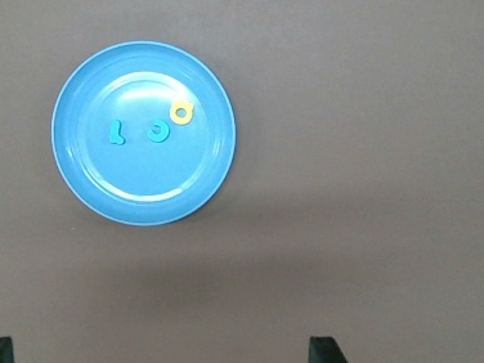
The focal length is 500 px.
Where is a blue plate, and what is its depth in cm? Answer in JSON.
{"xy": [143, 130], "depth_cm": 55.1}
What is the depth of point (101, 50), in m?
0.55
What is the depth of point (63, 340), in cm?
58.7
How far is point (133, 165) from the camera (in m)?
0.56
